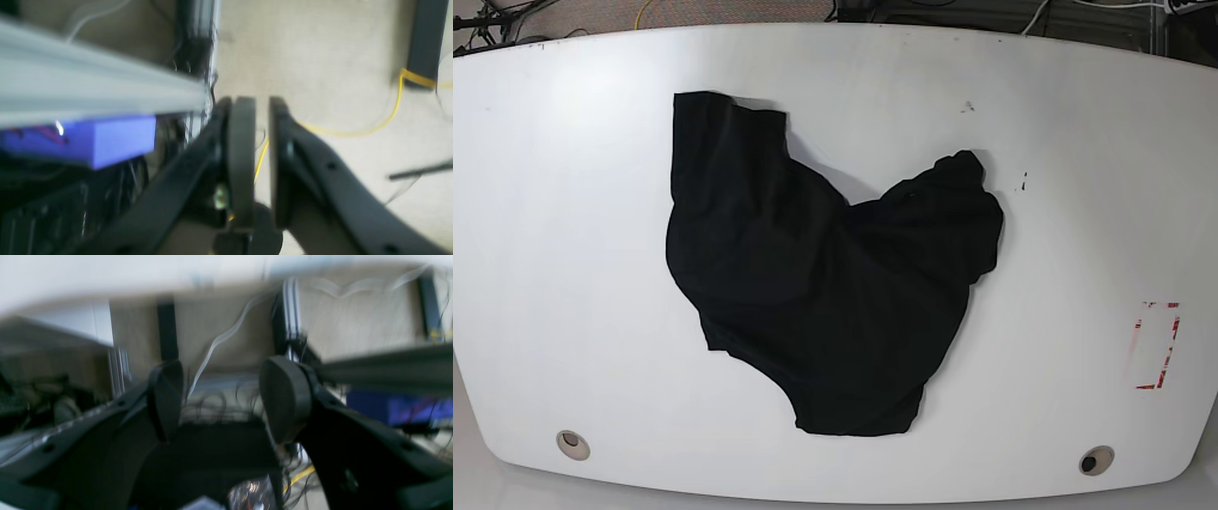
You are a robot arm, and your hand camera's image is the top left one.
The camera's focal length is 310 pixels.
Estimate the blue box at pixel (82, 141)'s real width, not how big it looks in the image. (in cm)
3.4 cm
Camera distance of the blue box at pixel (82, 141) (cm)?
25.6 cm
